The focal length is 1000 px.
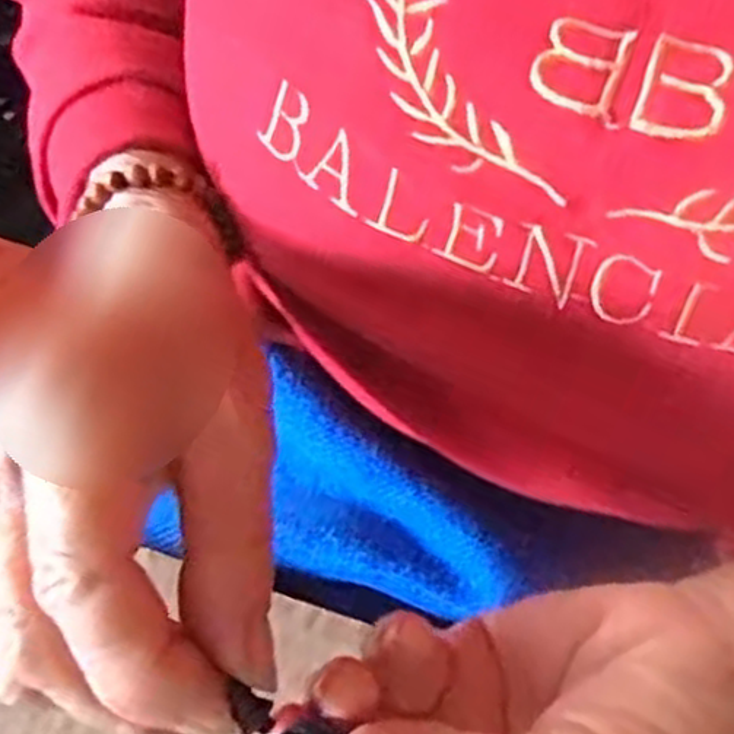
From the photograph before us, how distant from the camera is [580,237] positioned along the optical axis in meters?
0.216

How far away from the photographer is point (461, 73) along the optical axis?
201mm

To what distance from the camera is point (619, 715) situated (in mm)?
217

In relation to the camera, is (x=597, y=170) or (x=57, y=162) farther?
(x=57, y=162)

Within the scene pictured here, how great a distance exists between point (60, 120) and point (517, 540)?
18.8 centimetres

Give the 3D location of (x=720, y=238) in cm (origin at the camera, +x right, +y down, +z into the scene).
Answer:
(6.9, -2.5, 20.1)

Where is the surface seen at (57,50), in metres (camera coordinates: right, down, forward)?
(-0.098, -0.100, 0.310)

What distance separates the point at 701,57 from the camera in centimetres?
18.1

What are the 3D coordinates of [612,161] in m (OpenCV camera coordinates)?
(0.048, -0.041, 0.200)

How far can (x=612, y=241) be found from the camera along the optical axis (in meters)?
0.213

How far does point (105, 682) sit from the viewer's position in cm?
18.0

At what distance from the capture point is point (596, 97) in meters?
0.193

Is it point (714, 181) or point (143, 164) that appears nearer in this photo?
point (714, 181)

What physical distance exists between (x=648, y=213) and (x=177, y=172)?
0.129 metres

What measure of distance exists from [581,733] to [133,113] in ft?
0.676

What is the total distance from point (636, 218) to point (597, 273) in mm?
20

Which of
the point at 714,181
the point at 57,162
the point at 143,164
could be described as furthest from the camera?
the point at 57,162

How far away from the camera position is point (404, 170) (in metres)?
0.224

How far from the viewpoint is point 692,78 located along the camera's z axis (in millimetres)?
184

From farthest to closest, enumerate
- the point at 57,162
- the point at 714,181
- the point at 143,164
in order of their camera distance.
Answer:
1. the point at 57,162
2. the point at 143,164
3. the point at 714,181
